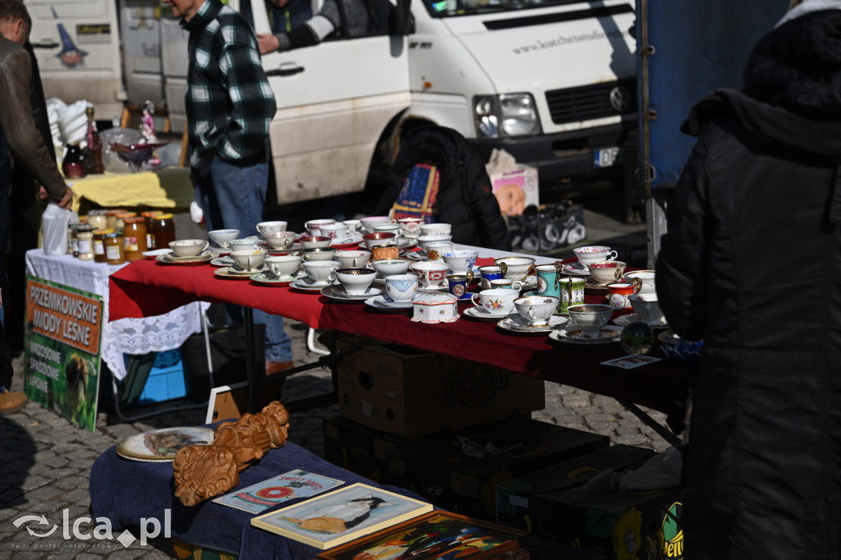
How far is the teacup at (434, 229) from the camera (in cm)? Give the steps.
Opposite edges: (421, 229), (451, 229)
True size: about 13.1 cm
Size in pixels = 451 - 421 = 30 px
Focal length: about 1040 px
Distance = focal length * true size / size in pixels = 1040 * 13.1 / 30 = 454.1 cm
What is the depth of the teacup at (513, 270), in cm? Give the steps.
Opposite edges: (495, 262), (535, 262)
True size: about 14.3 cm
Size in pixels = 535 - 495 = 40 px
Distance = focal length * true size / size in pixels = 1040 * 14.3 / 40 = 371.8 cm
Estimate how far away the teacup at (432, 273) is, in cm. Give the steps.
Opposite edges: (410, 268), (449, 268)
True size: about 13.2 cm
Size in pixels = 449 - 410 = 39 px
Distance = focal length * true size / size in pixels = 1040 * 13.2 / 39 = 352.0 cm
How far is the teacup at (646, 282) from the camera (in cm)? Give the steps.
Opposite edges: (625, 277), (654, 277)
True size: about 9.5 cm
Size in pixels = 654 - 625 = 29 px
Distance = focal length * true size / size in pixels = 1040 * 9.5 / 29 = 340.7 cm
